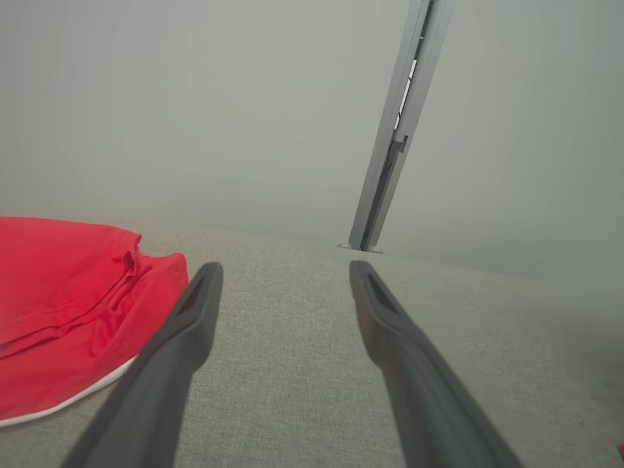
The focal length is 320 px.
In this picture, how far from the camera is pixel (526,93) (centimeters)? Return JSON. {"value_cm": 62}
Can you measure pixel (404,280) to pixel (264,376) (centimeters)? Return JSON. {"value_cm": 23}
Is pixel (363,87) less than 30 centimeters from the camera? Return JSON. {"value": false}
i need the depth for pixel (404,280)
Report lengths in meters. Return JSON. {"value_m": 0.41}
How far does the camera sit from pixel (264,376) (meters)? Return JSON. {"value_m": 0.24}
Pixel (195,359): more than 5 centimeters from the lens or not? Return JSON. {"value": true}
